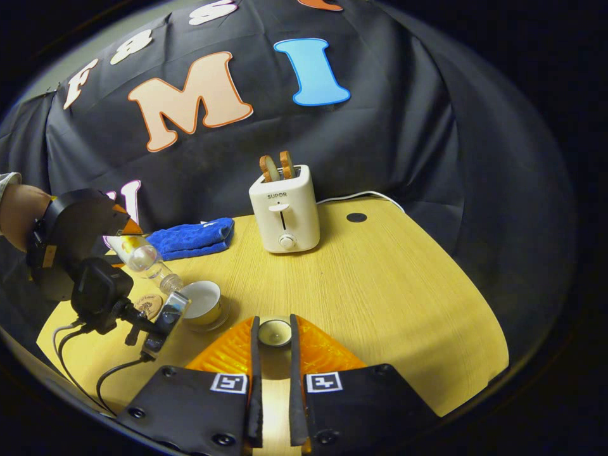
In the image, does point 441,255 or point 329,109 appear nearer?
point 441,255

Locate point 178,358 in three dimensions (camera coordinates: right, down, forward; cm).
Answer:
(-17.4, 21.8, 19.4)

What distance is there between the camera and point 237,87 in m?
0.431

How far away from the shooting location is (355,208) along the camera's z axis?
60.0 centimetres

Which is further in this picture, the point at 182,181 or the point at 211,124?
the point at 182,181

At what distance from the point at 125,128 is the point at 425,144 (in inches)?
39.63

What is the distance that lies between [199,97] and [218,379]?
0.687 metres

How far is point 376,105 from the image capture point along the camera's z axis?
0.462m

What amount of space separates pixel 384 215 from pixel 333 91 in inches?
16.62

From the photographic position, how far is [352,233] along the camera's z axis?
0.471m

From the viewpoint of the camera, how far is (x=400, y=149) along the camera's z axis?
53.0 cm

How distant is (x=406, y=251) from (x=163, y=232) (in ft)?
2.364

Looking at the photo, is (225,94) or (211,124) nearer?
(225,94)

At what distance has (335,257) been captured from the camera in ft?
1.302

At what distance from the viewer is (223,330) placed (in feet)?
0.823

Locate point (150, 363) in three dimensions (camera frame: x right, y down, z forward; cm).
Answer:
(-22.3, 23.6, 17.2)

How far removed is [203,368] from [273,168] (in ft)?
1.535

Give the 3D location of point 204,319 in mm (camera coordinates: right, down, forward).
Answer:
(-134, 146, 232)

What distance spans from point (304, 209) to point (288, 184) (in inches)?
2.36

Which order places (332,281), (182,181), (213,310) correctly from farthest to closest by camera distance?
(182,181) > (332,281) > (213,310)

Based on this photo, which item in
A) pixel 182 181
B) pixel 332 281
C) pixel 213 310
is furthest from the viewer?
pixel 182 181

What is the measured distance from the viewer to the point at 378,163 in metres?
0.559

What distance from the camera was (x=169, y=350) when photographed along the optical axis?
0.206 metres
